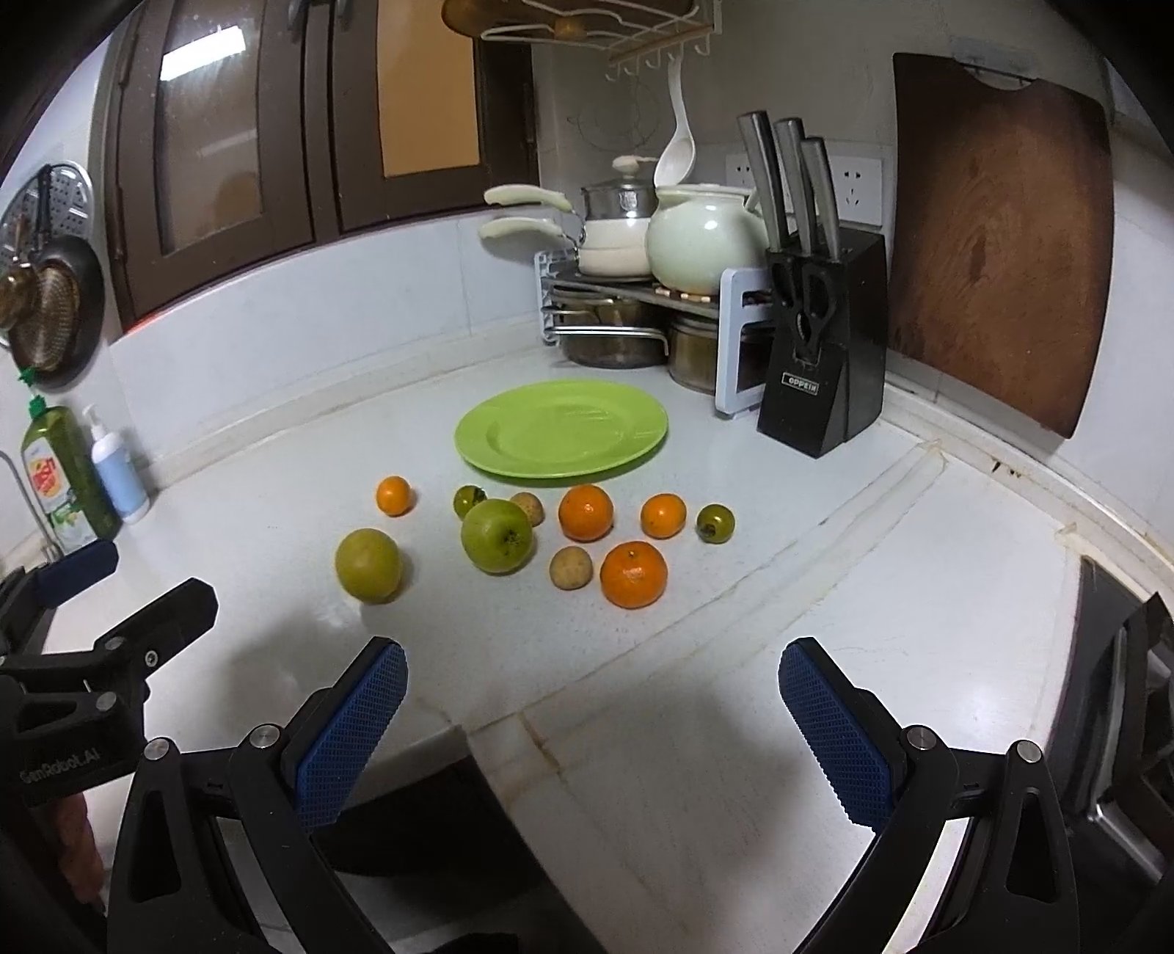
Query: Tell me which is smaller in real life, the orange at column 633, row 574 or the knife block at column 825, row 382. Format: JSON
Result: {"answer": "orange"}
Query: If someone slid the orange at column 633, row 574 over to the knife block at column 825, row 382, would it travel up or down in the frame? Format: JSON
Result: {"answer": "up"}
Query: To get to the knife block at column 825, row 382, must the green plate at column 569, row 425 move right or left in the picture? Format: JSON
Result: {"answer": "right"}
